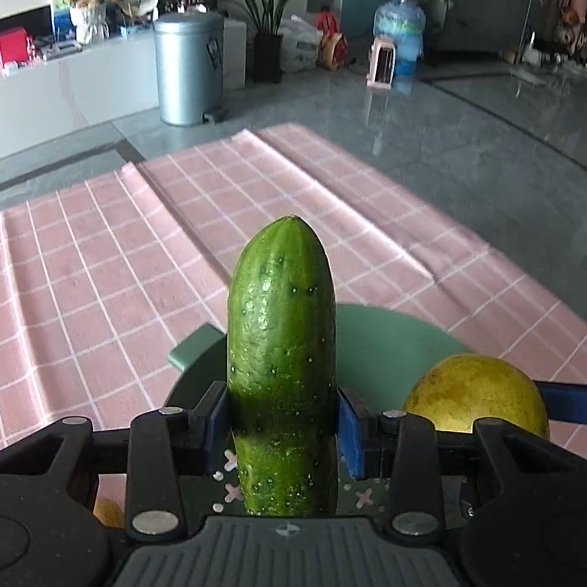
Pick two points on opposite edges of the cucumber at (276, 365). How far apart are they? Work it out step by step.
True span ~ 3.4 cm
Edge pixels: (227, 366), (335, 365)
Span in pixels = sqrt((335 - 227)**2 + (366 - 365)**2) = 108 px
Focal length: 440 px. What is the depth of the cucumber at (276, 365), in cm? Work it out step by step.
Depth = focal length * true span / span in pixels = 440 * 3.4 / 108 = 13.9 cm
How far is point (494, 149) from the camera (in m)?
1.58
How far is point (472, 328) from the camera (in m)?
0.36
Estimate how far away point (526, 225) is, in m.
1.21
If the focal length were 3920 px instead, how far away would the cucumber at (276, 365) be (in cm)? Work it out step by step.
Depth = focal length * true span / span in pixels = 3920 * 3.4 / 108 = 123.4 cm
